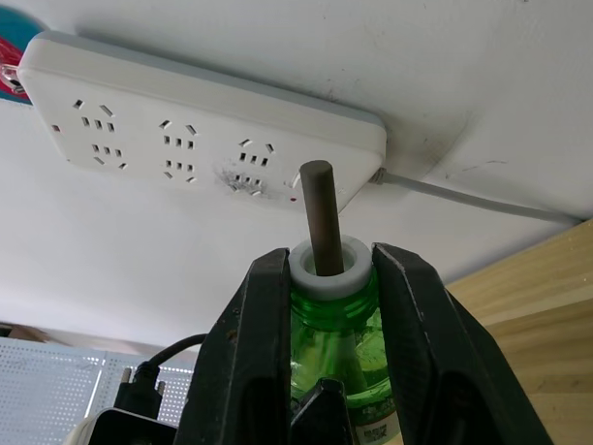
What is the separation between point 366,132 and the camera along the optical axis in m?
0.202

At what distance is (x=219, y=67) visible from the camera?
193mm

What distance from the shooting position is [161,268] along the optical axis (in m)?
0.468

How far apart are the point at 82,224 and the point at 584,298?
0.429 metres

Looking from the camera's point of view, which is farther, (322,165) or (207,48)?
(207,48)

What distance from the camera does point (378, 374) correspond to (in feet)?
0.329

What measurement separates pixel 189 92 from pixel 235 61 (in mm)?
29

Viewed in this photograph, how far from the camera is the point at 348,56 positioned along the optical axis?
18.0 cm

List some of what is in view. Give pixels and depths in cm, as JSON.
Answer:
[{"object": "dark wick", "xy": [319, 214], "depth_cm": 8.7}]

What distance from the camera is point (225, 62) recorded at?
7.48 inches

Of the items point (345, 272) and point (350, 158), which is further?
point (350, 158)

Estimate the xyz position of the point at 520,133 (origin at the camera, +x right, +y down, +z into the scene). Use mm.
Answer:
(128, -51, 213)

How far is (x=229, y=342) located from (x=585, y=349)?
0.940 ft

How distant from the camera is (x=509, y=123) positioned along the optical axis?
0.680 ft

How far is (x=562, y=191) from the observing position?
0.862 ft

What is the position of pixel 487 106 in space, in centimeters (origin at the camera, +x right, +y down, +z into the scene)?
(10.1, -6.1, 19.8)

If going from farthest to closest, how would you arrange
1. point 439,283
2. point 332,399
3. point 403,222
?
point 403,222 > point 332,399 > point 439,283

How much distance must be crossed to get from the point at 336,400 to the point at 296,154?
0.138m
